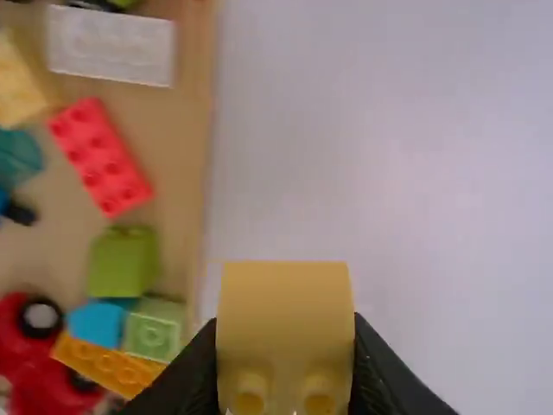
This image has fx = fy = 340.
the point at x=458, y=380 to the point at x=320, y=166 dist (inches): 6.8
range to the point at x=467, y=141 (inches): 7.1
sensor-to-point at x=338, y=344 distance (inches): 3.1
depth of the point at x=282, y=377 (inches): 3.1
straight-line distance the point at x=282, y=377 to the point at x=338, y=344 (inches): 0.6
spatial distance the point at x=467, y=141 to the point at x=488, y=132 (inches): 0.5
camera-to-point at x=488, y=132 distance (inches): 7.0
nearer to lens (the point at x=320, y=166 / the point at x=458, y=380): point at x=320, y=166
